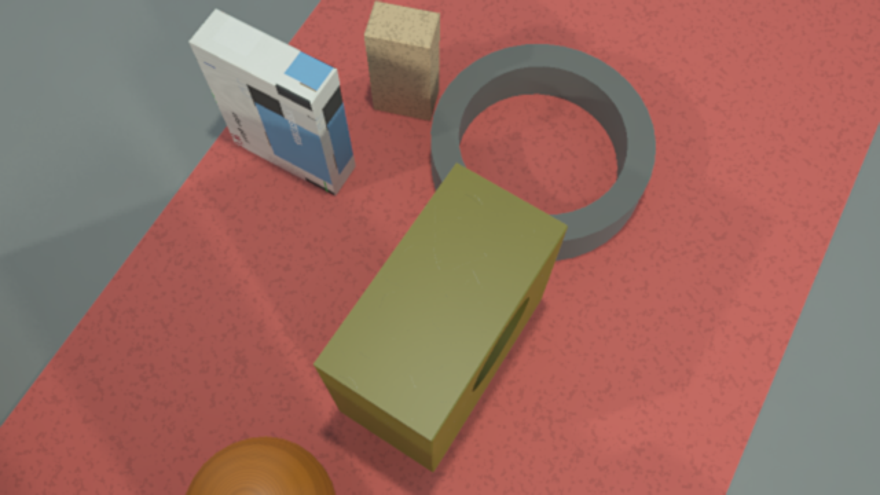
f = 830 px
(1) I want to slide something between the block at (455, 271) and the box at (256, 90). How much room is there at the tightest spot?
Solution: 59mm.
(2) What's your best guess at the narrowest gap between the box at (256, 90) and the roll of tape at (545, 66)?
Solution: 36mm.
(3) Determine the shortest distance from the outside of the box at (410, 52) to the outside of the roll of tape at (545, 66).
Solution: 5mm.
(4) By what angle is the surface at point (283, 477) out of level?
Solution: 35 deg.
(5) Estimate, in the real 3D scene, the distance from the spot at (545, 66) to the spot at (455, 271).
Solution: 143mm.
